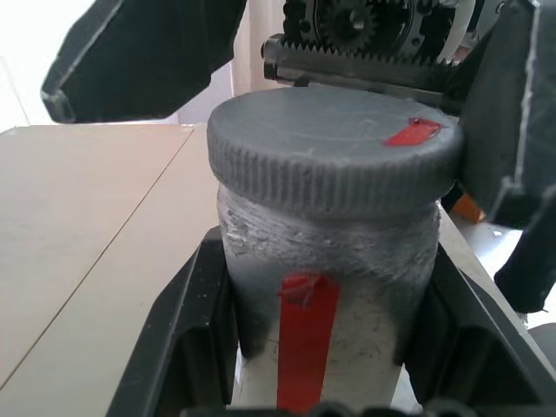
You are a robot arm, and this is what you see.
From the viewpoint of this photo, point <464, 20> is 94 mm away.
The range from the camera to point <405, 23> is 95 mm.
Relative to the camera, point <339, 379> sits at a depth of 70 mm.
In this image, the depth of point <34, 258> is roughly 350 mm.
